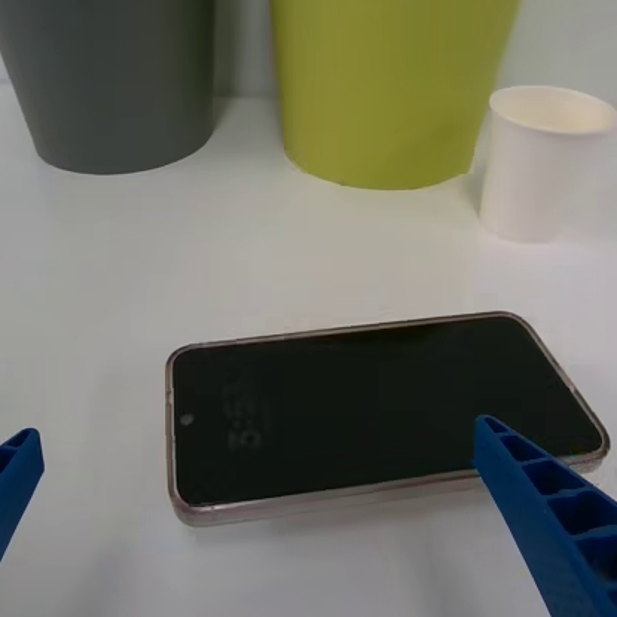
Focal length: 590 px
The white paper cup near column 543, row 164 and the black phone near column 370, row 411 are 20 cm apart.
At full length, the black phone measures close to 16 cm.
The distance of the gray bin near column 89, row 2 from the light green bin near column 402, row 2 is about 20 cm.
